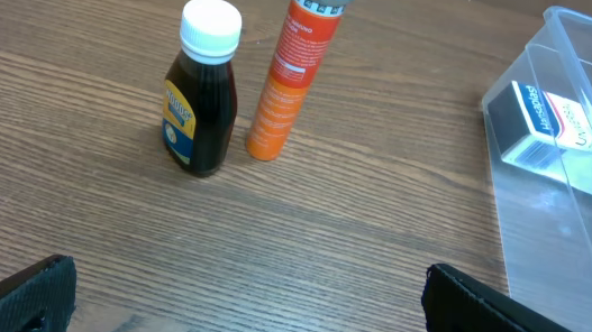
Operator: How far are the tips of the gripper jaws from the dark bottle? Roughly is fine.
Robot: 5 inches
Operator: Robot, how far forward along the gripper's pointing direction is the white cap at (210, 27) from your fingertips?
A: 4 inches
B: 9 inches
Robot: A: 4 inches
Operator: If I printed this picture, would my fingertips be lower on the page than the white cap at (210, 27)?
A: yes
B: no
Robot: A: yes
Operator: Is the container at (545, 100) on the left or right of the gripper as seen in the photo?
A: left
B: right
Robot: B: right
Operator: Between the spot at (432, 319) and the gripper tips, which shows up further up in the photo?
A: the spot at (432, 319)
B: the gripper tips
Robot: B: the gripper tips
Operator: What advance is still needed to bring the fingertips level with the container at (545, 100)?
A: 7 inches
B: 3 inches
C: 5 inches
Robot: A: 7 inches
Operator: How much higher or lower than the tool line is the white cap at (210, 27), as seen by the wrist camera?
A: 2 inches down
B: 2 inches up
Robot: B: 2 inches up
